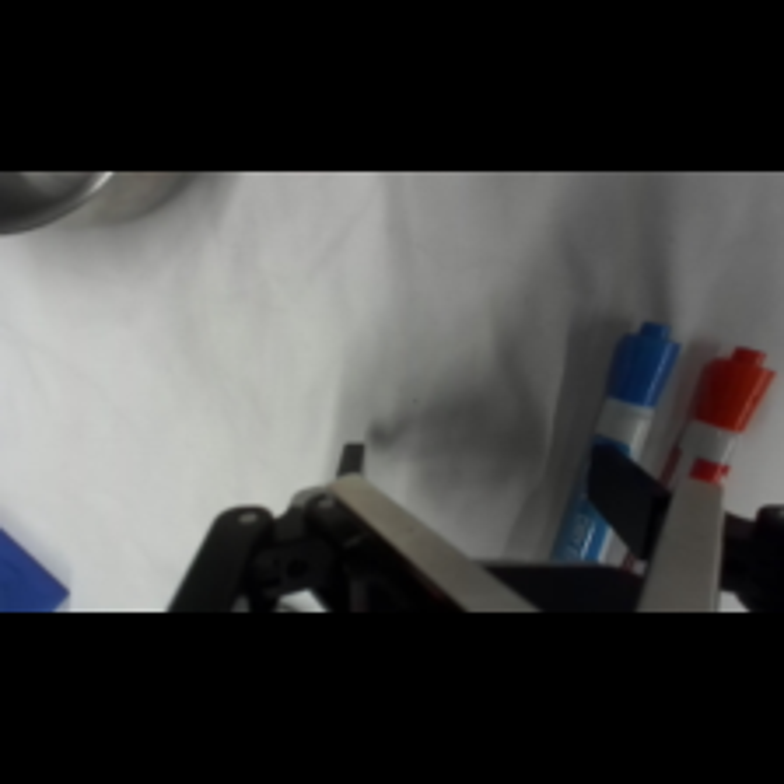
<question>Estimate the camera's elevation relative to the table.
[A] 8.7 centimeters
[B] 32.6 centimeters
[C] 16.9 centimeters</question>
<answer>C</answer>
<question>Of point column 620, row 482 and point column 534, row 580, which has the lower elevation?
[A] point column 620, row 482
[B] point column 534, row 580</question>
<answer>A</answer>
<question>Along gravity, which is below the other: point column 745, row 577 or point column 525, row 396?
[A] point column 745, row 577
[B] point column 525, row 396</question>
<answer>B</answer>
